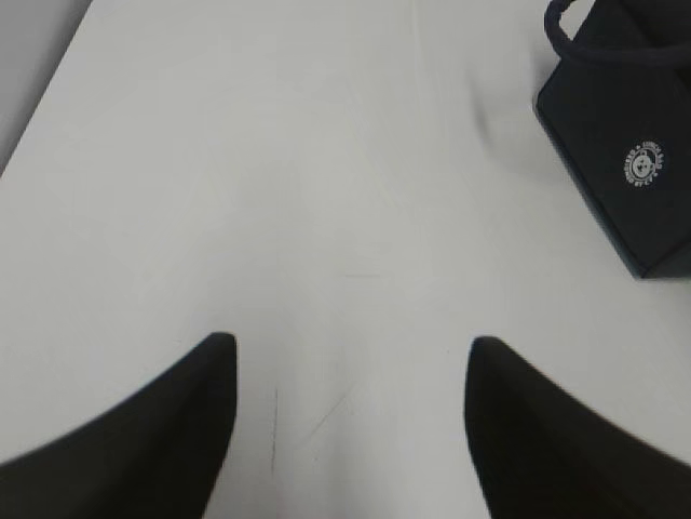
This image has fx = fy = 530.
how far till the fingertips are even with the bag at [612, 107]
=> ~33.7 cm.
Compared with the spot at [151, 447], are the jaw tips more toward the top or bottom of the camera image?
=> Top.
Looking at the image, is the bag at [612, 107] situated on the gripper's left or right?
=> Right.
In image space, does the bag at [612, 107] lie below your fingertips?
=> No.
